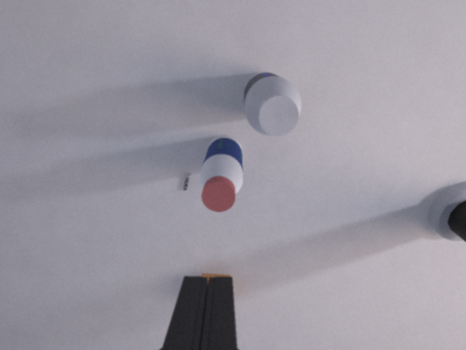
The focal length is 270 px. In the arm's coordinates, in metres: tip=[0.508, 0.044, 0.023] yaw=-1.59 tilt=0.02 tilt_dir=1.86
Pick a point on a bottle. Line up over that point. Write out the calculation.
Bottle: at (222, 174)
Spot straight below the gripper: (221, 191)
Offset right in the image ≈ 0.000 m
Offset up in the image ≈ 0.008 m
Image right, in the arm's axes = (cos(yaw), sin(yaw)) = (cos(-1.59), sin(-1.59)) = (-0.019, -1.000)
Image up, in the arm's axes = (-sin(yaw), cos(yaw)) = (1.000, -0.019)
Move = offset right × image right + offset up × image up = 0.000 × (-0.019, -1.000) + 0.008 × (1.000, -0.019) = (0.008, 0.000) m
New position = tip + move = (0.508, 0.044) + (0.008, 0.000) = (0.516, 0.044) m
Length of the move = √(0.008² + 0.000²) = 0.008 m
Already lined up (within 0.02 m)? 0.008 < 0.02, so yes
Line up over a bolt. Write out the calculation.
Bolt: at (186, 183)
Spot straight below the gripper: (221, 191)
Offset right in the image ≈ -0.055 m
Offset up in the image ≈ -0.051 m, ignoring height (the point only appears above the landing spot because of the viewpoint)
Image right, in the arm's axes = (cos(yaw), sin(yaw)) = (cos(-1.59), sin(-1.59)) = (-0.019, -1.000)
Image up, in the arm's axes = (-sin(yaw), cos(yaw)) = (1.000, -0.019)
Move = offset right × image right + offset up × image up = -0.055 × (-0.019, -1.000) + (-0.051) × (1.000, -0.019) = (-0.050, 0.056) m
New position = tip + move = (0.508, 0.044) + (-0.050, 0.056) = (0.458, 0.100) m
Length of the move = √((-0.050)² + 0.056²) = 0.075 m
Already lined up (within 0.02 m)? 0.075 ≥ 0.02, so no
